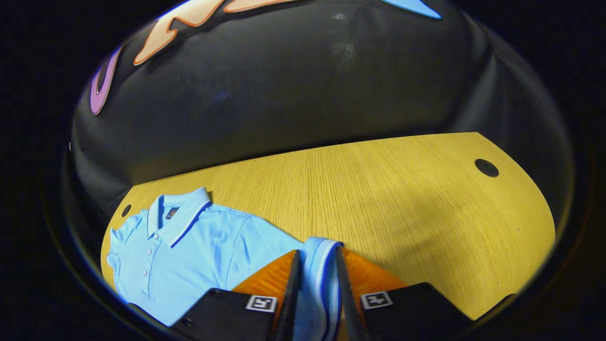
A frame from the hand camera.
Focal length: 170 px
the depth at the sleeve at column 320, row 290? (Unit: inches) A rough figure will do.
approximately 4 in
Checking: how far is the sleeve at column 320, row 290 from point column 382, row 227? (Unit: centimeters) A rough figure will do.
approximately 9 cm
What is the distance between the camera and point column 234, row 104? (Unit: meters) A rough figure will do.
approximately 0.25 m
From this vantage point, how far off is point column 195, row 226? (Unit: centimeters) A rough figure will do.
approximately 20 cm
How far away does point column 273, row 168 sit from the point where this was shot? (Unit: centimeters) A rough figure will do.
approximately 26 cm
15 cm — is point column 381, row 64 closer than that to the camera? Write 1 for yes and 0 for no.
0
